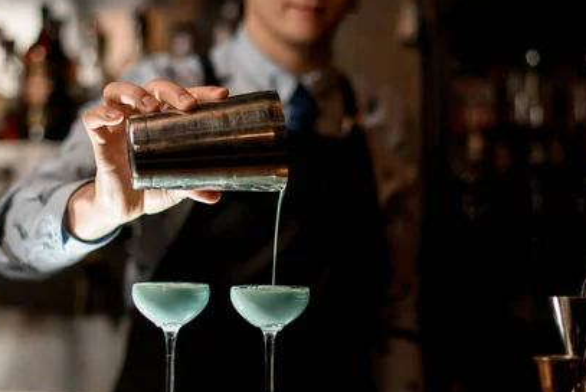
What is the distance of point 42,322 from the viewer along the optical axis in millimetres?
2832

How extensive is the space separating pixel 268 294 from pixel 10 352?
73.3 inches

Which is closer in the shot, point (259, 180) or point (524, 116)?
point (259, 180)

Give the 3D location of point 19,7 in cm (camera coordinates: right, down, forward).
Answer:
(-89, -61, 285)

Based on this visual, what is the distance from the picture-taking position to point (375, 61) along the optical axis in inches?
116

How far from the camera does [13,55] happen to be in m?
2.74

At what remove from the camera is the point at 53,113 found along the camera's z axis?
8.77ft

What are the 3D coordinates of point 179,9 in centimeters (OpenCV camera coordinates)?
(-37, -60, 287)

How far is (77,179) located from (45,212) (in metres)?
0.27

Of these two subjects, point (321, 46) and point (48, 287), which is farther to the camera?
point (48, 287)

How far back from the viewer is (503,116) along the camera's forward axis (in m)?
2.63

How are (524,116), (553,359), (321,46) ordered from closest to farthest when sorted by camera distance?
(553,359)
(321,46)
(524,116)

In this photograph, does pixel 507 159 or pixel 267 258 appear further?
pixel 507 159

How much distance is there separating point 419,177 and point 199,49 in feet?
2.64

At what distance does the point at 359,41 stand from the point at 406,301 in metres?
0.92

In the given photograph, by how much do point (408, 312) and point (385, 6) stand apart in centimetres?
105

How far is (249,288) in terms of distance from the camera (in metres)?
1.24

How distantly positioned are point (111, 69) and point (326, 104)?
81 cm

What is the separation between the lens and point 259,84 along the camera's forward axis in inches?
86.2

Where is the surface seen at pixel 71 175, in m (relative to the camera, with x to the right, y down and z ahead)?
(-0.45, -0.04, 1.79)

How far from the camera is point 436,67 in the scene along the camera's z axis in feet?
8.29

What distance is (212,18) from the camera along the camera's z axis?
2.86 metres

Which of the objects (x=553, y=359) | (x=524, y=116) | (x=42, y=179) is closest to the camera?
(x=553, y=359)
